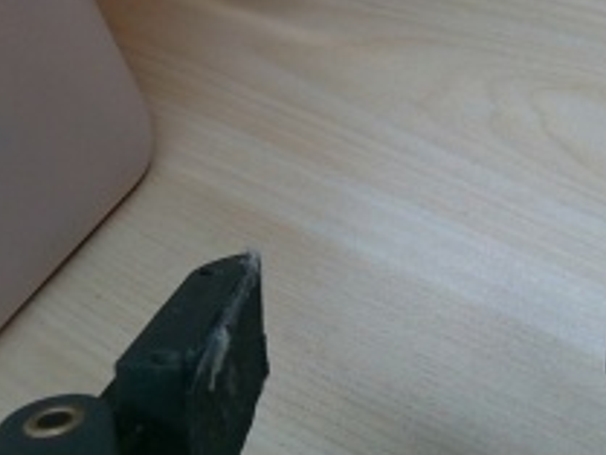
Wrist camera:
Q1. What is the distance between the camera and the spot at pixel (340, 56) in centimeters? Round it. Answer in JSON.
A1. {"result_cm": 20}

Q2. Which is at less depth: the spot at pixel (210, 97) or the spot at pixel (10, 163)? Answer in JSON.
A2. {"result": "spot at pixel (10, 163)"}

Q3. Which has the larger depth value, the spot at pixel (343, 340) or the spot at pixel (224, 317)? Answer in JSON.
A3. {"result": "spot at pixel (343, 340)"}

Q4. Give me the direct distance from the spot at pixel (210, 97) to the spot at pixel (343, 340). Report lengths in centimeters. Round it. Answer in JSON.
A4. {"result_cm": 9}

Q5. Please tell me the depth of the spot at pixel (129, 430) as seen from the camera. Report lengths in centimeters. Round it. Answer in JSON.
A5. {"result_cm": 7}

